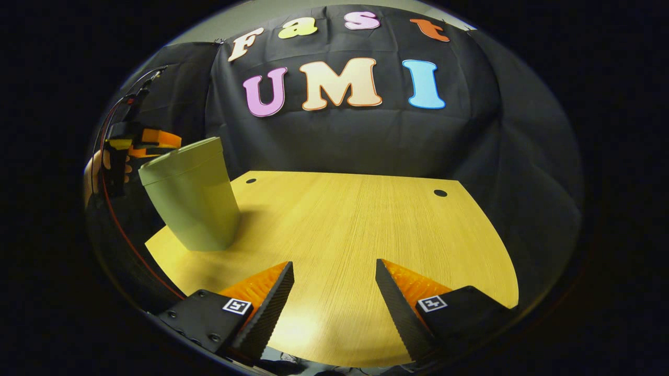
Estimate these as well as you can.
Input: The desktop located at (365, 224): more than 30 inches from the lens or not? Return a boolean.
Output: False
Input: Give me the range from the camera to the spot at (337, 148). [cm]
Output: 69.5 centimetres.
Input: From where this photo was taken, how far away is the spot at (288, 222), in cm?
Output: 42.7 centimetres.
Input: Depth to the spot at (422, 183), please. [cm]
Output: 58.8 centimetres.
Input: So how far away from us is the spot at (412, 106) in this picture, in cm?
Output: 49.8 centimetres.
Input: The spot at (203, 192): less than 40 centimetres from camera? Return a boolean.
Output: True
